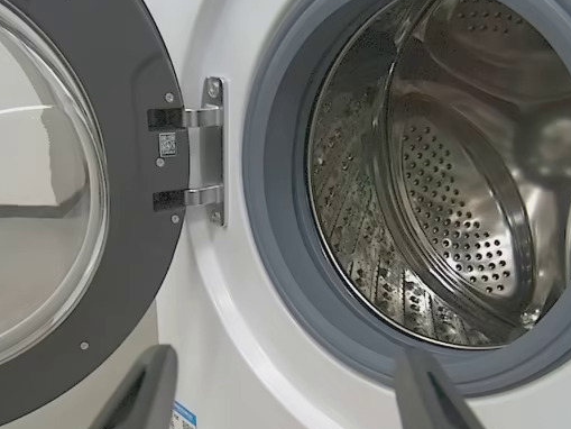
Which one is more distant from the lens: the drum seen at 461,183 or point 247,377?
the drum seen at 461,183
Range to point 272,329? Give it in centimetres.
55.2 centimetres
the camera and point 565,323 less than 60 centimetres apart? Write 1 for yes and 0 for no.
1
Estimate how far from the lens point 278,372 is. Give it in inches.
21.8 inches
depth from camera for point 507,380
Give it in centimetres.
38.8 centimetres
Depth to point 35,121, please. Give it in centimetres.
43.4 centimetres
